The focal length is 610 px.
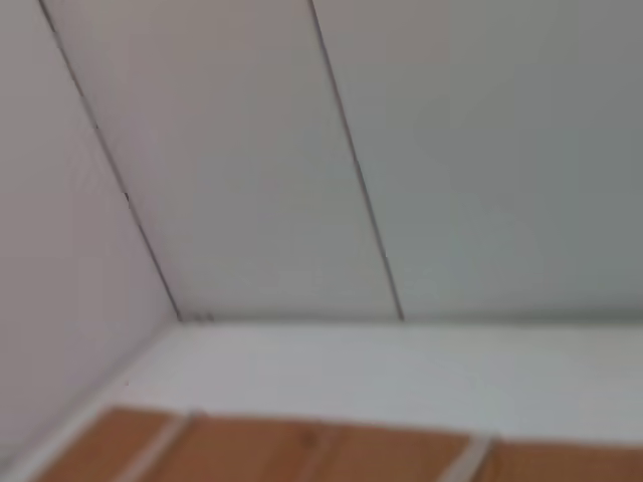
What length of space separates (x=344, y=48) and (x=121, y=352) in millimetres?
560

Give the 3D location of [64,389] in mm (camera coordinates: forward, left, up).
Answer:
(829, 355, -198)

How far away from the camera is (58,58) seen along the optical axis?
83.8 centimetres

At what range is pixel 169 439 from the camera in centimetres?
67.8

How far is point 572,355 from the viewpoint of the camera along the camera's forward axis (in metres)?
0.610

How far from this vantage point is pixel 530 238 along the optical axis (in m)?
0.636

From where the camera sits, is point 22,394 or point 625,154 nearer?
point 625,154

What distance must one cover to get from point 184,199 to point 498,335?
0.464m

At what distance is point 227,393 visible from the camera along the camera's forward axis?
0.757 metres

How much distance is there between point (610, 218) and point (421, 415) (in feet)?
0.865

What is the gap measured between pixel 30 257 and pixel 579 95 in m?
0.677

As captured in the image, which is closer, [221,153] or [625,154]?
[625,154]

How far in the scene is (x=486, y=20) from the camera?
1.810 feet

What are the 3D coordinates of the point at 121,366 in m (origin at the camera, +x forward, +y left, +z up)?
(0.906, 0.306, -0.183)

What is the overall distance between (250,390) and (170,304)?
0.304 meters

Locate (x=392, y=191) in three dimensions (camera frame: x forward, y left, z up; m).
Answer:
(0.693, -0.073, 0.058)

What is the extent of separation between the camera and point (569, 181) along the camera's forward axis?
58.6 centimetres

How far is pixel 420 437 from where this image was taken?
56.8 cm

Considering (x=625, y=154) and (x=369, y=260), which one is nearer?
(x=625, y=154)

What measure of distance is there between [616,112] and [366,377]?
1.230 ft

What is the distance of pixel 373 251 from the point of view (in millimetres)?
746
